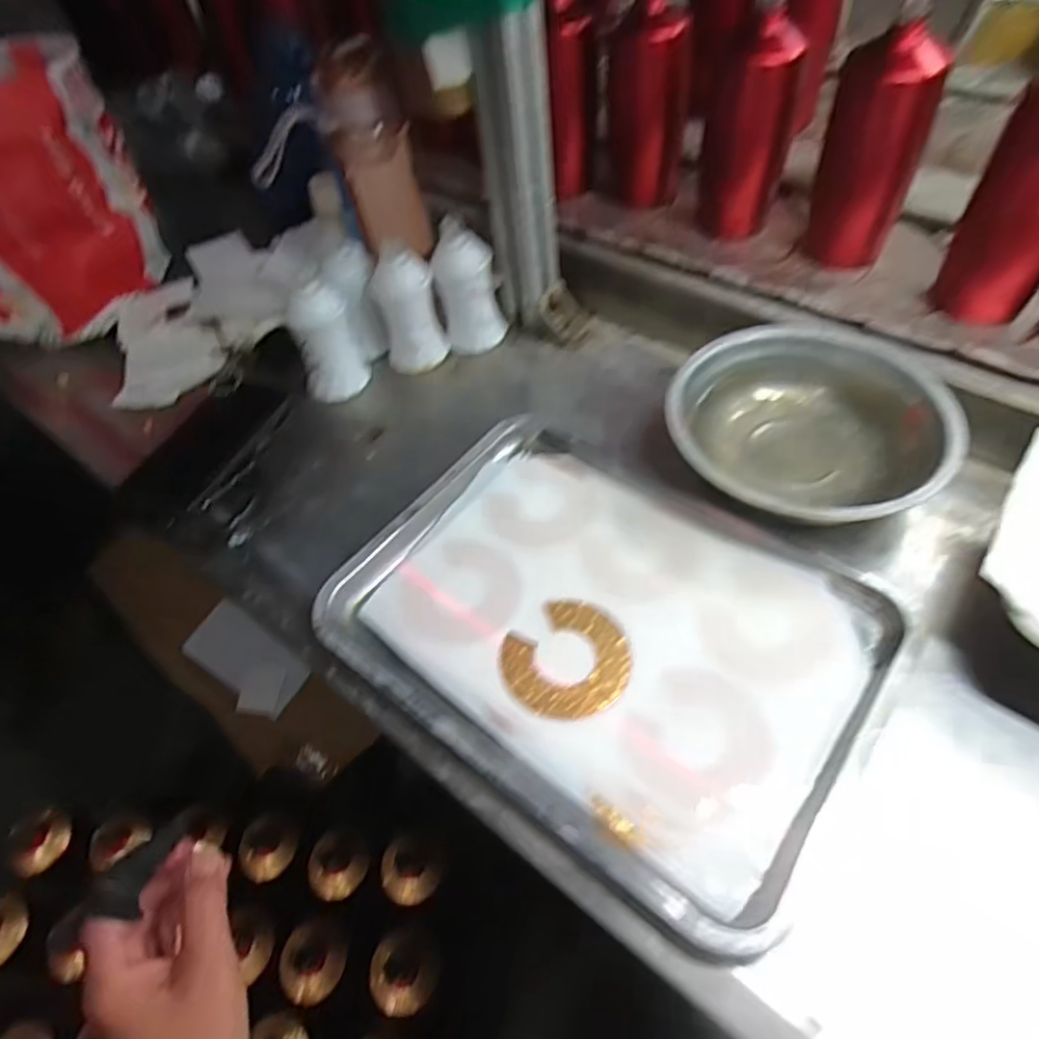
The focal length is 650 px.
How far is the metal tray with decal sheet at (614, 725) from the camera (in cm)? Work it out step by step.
Endpoints: (338, 568), (785, 932)
Actual span ≈ 38.7 cm
Apparent span = √((785 - 338)² + (932 - 568)²) = 576 px
Depth = focal length × actual span / apparent span = 650 × 38.7 / 576 = 43.7 cm
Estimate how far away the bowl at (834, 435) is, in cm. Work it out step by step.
Endpoints: (669, 384), (961, 466)
Actual span ≈ 23.1 cm
Apparent span = √((961 - 669)² + (466 - 384)²) = 303 px
Depth = focal length × actual span / apparent span = 650 × 23.1 / 303 = 49.6 cm
